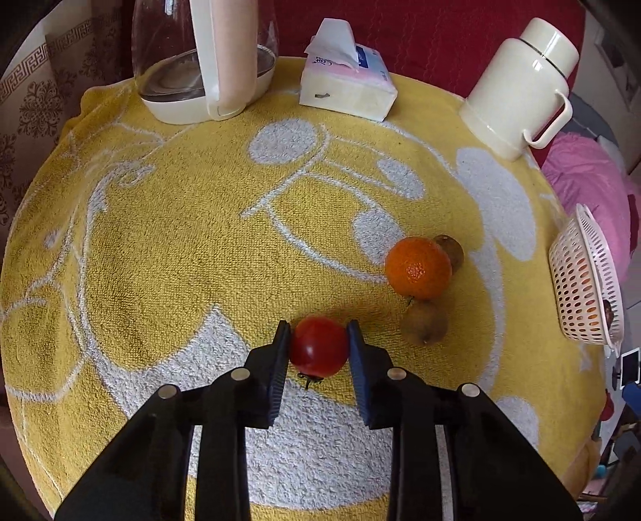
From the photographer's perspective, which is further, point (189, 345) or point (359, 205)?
point (359, 205)

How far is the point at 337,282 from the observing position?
0.145 metres

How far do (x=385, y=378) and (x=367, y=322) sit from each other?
6.3 centimetres

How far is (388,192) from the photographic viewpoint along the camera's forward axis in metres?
0.173

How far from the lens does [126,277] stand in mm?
118

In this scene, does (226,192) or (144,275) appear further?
(226,192)

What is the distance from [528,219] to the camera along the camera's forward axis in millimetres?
213

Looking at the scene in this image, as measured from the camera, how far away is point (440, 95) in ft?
0.949

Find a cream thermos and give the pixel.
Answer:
[517,80]

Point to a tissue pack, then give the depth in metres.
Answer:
(346, 90), 0.191 metres

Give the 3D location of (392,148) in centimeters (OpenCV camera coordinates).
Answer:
(6.7, -10.5, 20.0)

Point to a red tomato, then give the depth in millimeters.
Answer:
(319,345), 104 millimeters

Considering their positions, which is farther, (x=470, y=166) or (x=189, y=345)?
(x=470, y=166)

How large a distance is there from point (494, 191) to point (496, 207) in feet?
0.086

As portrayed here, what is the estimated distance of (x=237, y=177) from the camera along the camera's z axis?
0.519ft

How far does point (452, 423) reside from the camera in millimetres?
60

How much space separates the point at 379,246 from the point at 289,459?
0.459 ft

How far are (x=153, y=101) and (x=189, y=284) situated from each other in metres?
0.179

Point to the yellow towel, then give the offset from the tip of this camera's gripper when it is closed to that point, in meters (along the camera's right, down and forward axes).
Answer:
(180, 240), offset (-0.084, -0.050, 0.003)

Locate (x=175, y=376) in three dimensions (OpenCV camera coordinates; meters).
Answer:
(-0.077, 0.060, 0.107)

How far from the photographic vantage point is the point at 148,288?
0.393ft

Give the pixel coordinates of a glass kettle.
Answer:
[200,60]
